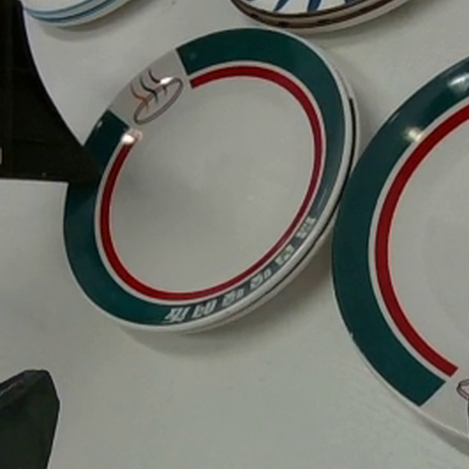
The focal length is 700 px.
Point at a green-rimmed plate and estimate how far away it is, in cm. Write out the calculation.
Location: (223, 148)
Edge pixels: (116, 320), (302, 42)
Apparent span = √((302 − 116)² + (320 − 42)²) = 334 px
Real span ≈ 19.5 cm
Distance = focal length × real span / apparent span = 700 × 19.5 / 334 = 40.9 cm
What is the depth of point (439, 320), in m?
0.323
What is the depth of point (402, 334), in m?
0.319
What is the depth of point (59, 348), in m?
0.448
